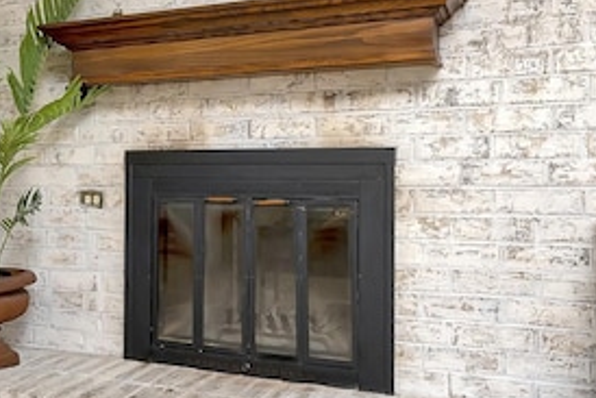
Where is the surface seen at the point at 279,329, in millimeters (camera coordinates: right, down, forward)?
(-79, 474, 2284)

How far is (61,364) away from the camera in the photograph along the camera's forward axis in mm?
2341

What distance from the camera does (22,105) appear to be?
229 cm

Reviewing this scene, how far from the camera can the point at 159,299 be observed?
2.41 meters

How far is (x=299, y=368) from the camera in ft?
7.28

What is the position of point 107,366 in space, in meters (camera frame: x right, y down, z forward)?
(-0.74, 0.64, 2.33)

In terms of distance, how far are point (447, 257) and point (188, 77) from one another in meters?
1.09

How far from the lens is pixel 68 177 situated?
252 centimetres

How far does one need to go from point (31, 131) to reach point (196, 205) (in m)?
0.67

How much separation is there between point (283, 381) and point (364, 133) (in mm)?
916

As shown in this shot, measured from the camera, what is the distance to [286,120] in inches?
88.2

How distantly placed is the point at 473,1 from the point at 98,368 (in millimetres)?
1854

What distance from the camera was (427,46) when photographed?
191cm

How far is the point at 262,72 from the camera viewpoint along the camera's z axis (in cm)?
213

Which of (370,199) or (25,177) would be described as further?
(25,177)

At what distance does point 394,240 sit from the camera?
2136 millimetres

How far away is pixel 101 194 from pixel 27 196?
313mm

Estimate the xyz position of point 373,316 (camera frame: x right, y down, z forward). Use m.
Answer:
(0.24, 0.39, 2.14)

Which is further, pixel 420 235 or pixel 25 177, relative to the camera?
pixel 25 177

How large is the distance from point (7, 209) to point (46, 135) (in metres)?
0.40

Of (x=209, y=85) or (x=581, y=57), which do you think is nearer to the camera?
(x=581, y=57)
